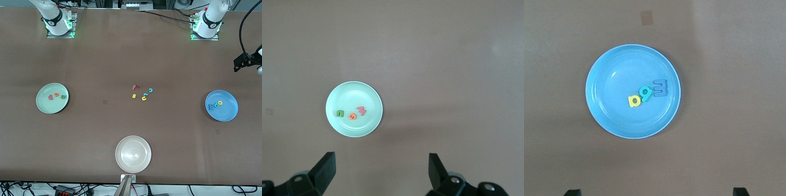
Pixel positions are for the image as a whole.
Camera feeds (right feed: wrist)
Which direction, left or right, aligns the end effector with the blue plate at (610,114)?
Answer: left
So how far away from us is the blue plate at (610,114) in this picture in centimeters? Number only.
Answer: 55.1
